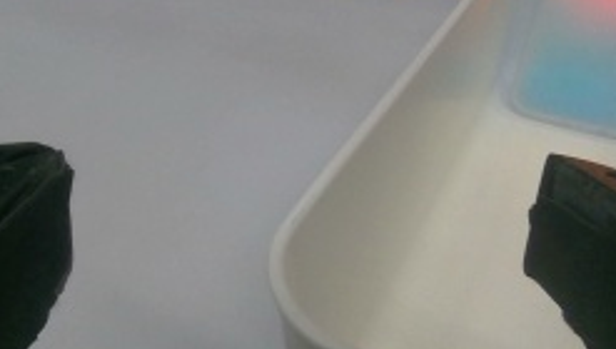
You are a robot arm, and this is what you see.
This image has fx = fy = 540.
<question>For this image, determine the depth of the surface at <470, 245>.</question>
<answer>23.0cm</answer>
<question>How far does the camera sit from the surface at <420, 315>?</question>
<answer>20.6cm</answer>
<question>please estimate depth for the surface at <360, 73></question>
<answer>33.4cm</answer>
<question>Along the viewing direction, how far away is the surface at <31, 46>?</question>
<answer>36.8cm</answer>
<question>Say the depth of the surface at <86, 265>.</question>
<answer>22.1cm</answer>
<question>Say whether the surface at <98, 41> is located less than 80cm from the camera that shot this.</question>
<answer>yes</answer>
